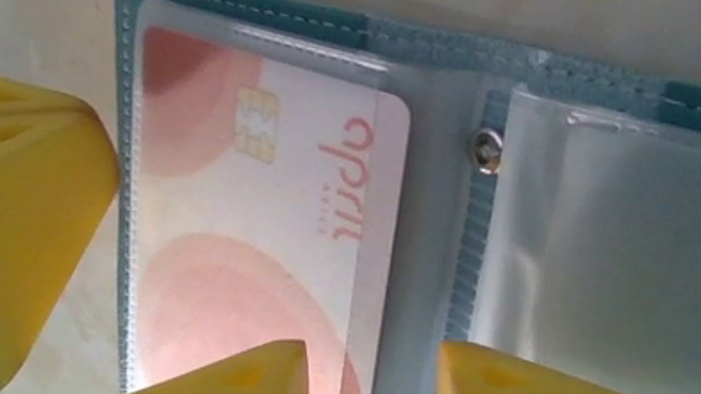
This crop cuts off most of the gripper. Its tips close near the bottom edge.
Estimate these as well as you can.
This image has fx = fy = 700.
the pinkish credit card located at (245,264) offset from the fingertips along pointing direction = 26 millimeters
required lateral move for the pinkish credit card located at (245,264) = Left
